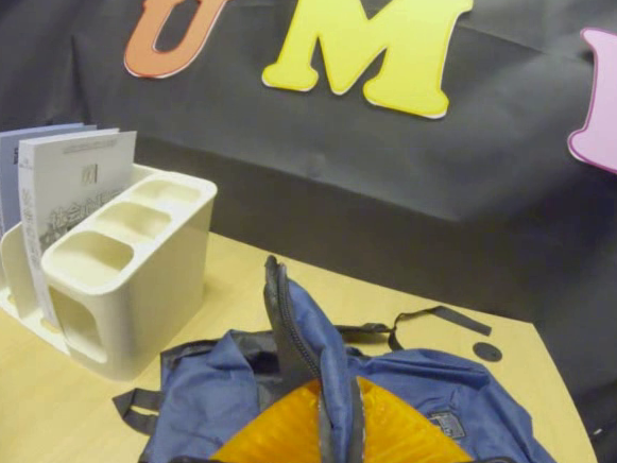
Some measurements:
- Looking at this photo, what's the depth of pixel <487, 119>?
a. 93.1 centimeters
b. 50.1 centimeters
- b.
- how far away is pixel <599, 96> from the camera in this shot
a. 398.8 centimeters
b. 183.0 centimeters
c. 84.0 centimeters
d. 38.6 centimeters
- d.
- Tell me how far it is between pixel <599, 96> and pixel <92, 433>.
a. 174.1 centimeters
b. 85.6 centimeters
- b.
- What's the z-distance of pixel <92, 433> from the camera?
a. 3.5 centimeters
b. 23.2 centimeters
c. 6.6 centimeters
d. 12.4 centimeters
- b.
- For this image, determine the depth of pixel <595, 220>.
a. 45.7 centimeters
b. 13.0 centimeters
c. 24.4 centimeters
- a.
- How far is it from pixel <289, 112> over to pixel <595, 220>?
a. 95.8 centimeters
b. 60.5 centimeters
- b.
